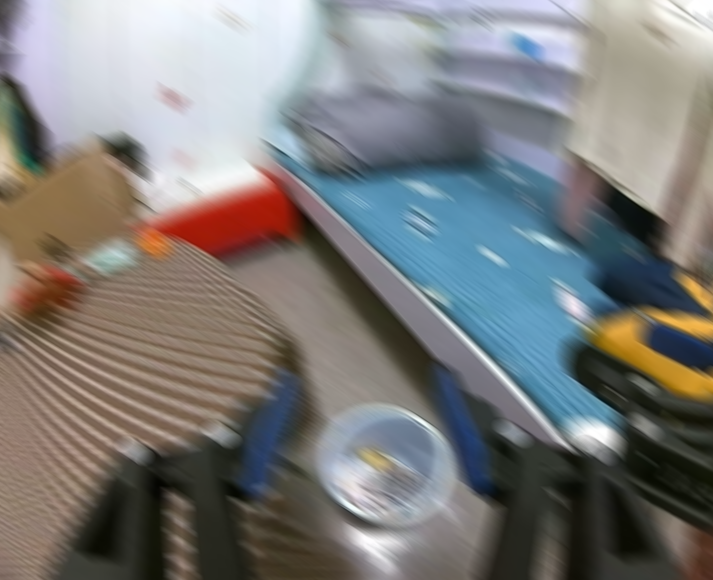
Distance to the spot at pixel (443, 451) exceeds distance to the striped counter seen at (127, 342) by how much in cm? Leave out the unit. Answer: 32.6
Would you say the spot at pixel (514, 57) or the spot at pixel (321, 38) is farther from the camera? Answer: spot at pixel (321, 38)
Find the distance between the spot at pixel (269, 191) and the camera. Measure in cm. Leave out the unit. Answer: 135.6
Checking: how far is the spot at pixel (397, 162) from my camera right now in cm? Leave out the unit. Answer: 118.9
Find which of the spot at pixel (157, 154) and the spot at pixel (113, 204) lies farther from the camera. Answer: spot at pixel (157, 154)
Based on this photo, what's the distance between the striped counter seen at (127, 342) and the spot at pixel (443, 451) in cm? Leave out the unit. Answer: 56.2
